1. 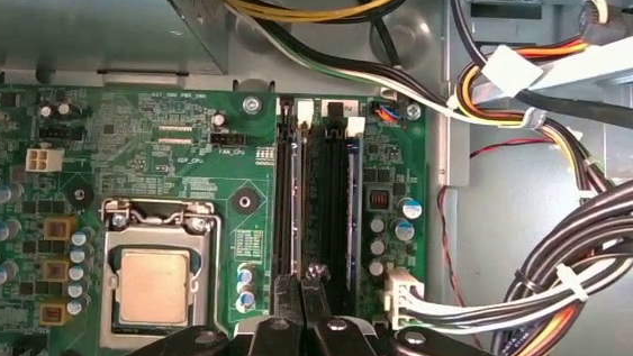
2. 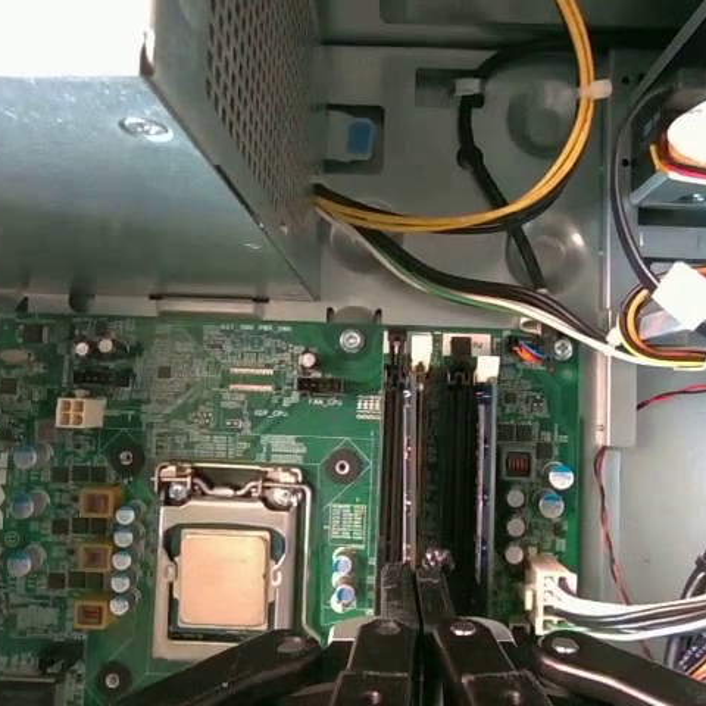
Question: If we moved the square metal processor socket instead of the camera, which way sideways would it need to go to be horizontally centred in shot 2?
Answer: Right

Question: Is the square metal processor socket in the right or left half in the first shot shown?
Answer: Left

